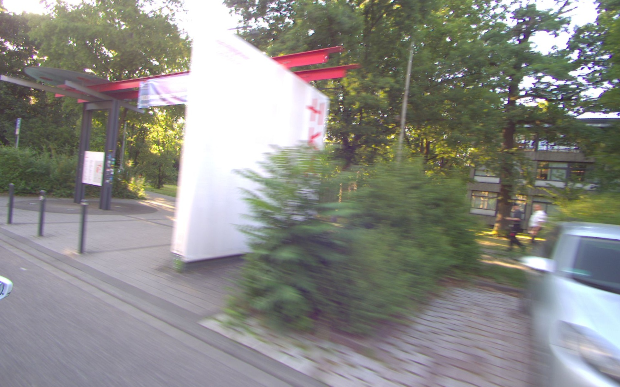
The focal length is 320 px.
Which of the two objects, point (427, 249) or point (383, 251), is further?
point (427, 249)

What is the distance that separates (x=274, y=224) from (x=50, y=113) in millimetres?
27905

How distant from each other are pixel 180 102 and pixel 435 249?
741cm

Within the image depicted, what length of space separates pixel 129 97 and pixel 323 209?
11.3 metres

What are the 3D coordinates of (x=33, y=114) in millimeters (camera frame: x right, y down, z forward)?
(-19675, -5937, 22523)

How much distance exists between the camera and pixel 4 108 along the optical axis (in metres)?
21.1

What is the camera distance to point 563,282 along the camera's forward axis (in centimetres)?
279

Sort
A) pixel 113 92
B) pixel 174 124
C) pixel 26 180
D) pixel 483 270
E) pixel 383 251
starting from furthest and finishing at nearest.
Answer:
1. pixel 174 124
2. pixel 26 180
3. pixel 113 92
4. pixel 483 270
5. pixel 383 251

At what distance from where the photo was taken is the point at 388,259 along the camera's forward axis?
15.2 ft

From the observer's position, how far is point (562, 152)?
33.7m

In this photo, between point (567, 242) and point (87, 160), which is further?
point (87, 160)

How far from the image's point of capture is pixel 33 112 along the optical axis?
25265 millimetres

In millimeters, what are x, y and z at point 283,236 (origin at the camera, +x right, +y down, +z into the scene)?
(-313, 362, 3527)

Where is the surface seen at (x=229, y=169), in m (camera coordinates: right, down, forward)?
(-1.47, -0.58, 5.74)

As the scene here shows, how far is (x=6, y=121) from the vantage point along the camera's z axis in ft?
70.6

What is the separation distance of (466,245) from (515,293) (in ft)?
4.13

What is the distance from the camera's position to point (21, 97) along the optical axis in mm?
24527

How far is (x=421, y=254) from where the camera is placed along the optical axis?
18.1ft

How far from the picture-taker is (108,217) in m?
10.0

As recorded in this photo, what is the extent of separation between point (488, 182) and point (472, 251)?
3577cm

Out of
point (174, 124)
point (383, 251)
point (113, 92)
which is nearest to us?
point (383, 251)

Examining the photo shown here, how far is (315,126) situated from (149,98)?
5218mm

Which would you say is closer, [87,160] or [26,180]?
[87,160]
